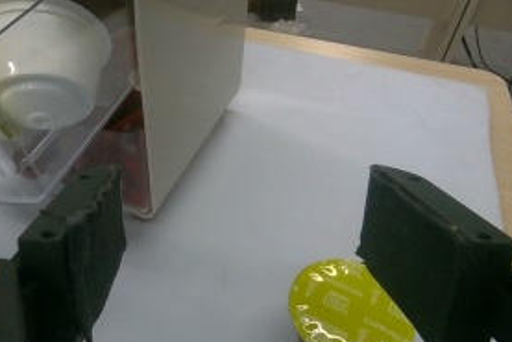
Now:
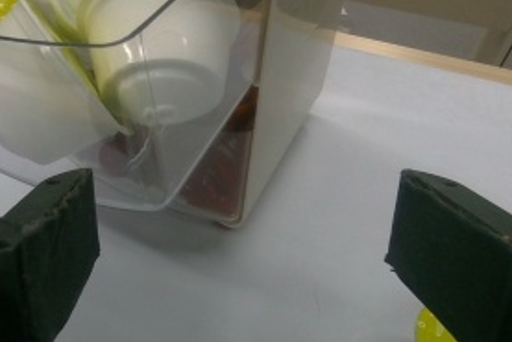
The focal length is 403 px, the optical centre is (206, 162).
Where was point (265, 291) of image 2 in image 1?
[177, 272]
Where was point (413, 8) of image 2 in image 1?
[361, 3]
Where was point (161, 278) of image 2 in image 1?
hidden
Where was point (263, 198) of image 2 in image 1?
[182, 191]
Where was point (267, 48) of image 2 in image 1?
[141, 57]
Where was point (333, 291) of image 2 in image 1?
[239, 268]
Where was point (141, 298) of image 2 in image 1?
hidden
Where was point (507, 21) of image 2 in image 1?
[448, 12]
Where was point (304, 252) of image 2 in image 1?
[215, 236]
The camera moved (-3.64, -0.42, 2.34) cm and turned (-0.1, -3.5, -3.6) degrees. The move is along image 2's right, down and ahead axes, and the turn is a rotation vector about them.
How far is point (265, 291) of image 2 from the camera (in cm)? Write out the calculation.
Same point in image 1: (177, 272)
Lens distortion: small
Corrected for the turn = (177, 272) rotated by (0.1, 3.5, 3.6) degrees = (195, 270)
Parallax in x = 195 - 265 = -70 px
Pixels from centre = 195 - 206 = -11 px
Depth = (focal length * move right - pixels from centre * move ahead) / parallax = (403 * (-3.64) - (-11) * 2.34) / (-70) = (-1466.92 - (-25.74)) / (-70) = -1441.18 / (-70) = 20.6 cm
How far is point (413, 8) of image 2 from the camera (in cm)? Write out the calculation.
Same point in image 1: (361, 3)
Lens distortion: small
Corrected for the turn = (361, 3) rotated by (0.1, 3.5, 3.6) degrees = (400, 9)
Parallax in x = 400 - 413 = -13 px
Pixels from centre = 400 - 206 = 194 px
Depth = (focal length * move right - pixels from centre * move ahead) / parallax = (403 * (-3.64) - 194 * 2.34) / (-13) = (-1466.92 - 453.96) / (-13) = -1920.88 / (-13) = 147.8 cm
